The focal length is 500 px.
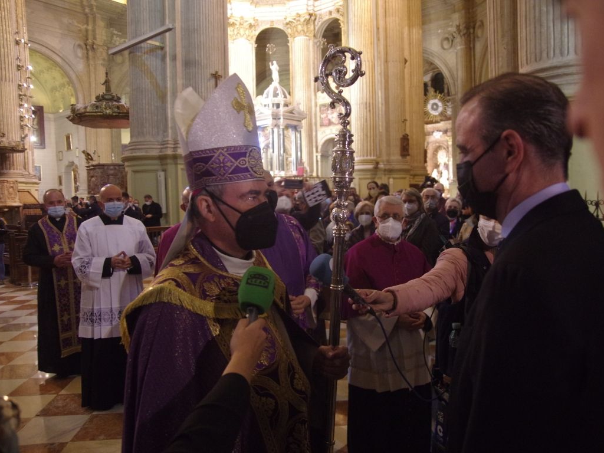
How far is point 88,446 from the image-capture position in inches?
152

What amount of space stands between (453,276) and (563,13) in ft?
7.64

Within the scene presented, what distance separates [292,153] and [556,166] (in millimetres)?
21305

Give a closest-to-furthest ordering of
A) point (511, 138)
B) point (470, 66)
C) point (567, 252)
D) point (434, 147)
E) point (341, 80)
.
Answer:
point (567, 252) → point (511, 138) → point (341, 80) → point (470, 66) → point (434, 147)

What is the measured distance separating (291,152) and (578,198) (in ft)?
70.5

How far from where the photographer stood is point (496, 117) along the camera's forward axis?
141 cm

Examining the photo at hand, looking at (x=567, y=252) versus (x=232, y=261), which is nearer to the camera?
(x=567, y=252)

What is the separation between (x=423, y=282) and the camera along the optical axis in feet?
8.49

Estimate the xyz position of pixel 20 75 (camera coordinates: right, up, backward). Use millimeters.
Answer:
(-9483, 5098, -16986)

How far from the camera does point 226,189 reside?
2068 millimetres

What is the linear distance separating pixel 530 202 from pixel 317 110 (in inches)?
1033

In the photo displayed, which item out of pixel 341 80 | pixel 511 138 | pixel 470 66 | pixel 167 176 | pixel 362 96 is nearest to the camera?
pixel 511 138

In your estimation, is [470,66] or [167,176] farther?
[470,66]

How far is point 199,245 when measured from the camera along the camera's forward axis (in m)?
2.04

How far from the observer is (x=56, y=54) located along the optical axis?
85.9 ft

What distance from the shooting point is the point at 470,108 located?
149 centimetres

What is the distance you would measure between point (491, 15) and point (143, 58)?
6235 mm

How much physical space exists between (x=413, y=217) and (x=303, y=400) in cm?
390

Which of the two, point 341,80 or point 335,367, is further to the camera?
point 341,80

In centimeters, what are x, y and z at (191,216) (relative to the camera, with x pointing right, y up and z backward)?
(-46, 4, -209)

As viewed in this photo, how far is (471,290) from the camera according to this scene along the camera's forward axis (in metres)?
2.49

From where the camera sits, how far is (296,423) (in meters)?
1.93

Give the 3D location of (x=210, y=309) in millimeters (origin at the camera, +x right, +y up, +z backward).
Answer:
(-330, -301, -1812)
